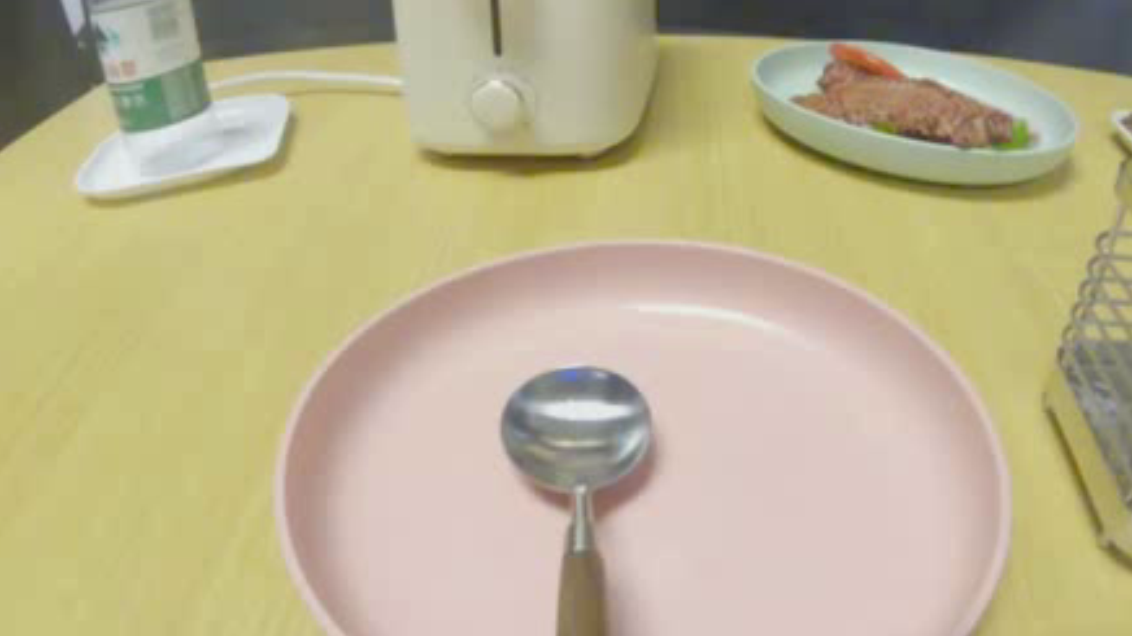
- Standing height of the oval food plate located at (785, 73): 2.8 centimetres
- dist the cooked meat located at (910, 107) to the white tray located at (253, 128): 42.7 centimetres
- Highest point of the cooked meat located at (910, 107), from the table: 4.8 centimetres
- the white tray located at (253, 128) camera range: 52.8 centimetres
